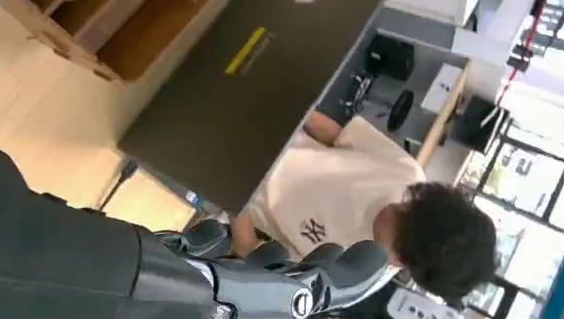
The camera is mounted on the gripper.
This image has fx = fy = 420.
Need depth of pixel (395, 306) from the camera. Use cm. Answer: 204.8
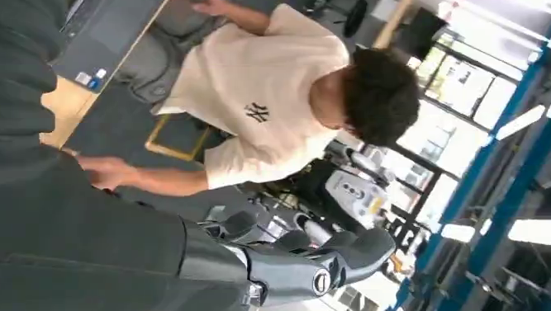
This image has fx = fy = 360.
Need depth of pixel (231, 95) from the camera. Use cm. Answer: 102.4
